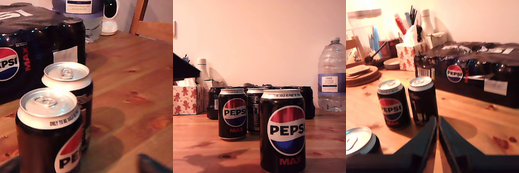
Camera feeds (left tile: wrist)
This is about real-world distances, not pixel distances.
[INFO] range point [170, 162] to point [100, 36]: 0.572 meters.
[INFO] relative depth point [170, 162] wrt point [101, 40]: -0.467 meters.
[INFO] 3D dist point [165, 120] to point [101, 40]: 0.436 meters.
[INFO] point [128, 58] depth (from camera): 0.668 meters.
